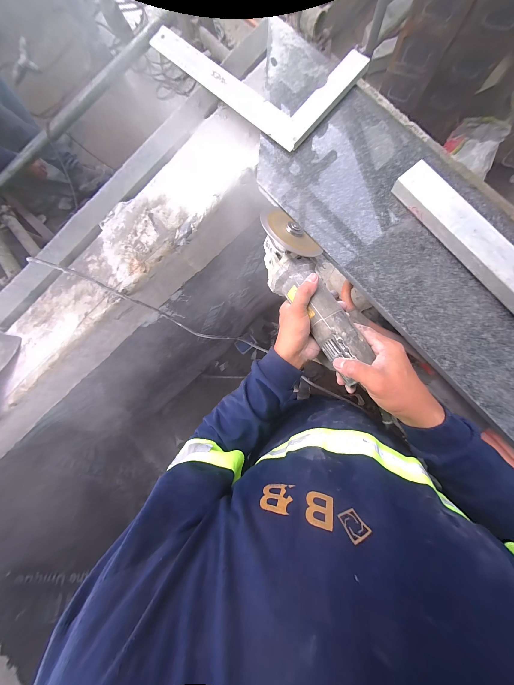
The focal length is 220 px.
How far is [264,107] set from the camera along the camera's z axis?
14.14 inches

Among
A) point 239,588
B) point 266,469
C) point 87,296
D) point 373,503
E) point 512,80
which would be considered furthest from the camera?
point 512,80

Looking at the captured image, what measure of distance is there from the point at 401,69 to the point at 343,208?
4.947 feet

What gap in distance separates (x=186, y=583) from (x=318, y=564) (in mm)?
95

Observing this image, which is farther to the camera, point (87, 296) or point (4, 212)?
point (4, 212)

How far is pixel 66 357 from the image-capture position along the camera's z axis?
0.442m

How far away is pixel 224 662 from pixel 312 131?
564 mm

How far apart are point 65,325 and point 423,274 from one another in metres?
0.627

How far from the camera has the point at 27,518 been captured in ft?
2.245

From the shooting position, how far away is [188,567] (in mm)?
166

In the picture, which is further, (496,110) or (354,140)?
(496,110)

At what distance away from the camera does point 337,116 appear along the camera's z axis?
34.3 cm

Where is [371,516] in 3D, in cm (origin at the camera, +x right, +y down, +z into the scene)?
(10.3, 15.7, 19.9)

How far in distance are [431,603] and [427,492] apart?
0.116 metres

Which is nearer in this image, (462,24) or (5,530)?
(5,530)

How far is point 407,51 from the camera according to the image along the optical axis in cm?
103.9

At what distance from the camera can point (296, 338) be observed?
0.314 m

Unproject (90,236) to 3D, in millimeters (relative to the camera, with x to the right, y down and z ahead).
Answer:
(-327, -209, 433)

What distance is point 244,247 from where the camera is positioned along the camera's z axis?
55.9 centimetres

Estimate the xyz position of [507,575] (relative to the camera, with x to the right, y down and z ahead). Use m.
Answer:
(0.195, 0.181, 0.171)

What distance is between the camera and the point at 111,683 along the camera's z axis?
0.115 metres

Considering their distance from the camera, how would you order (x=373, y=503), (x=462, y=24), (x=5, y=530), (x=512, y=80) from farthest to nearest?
1. (x=512, y=80)
2. (x=462, y=24)
3. (x=5, y=530)
4. (x=373, y=503)

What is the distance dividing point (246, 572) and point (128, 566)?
0.090 meters
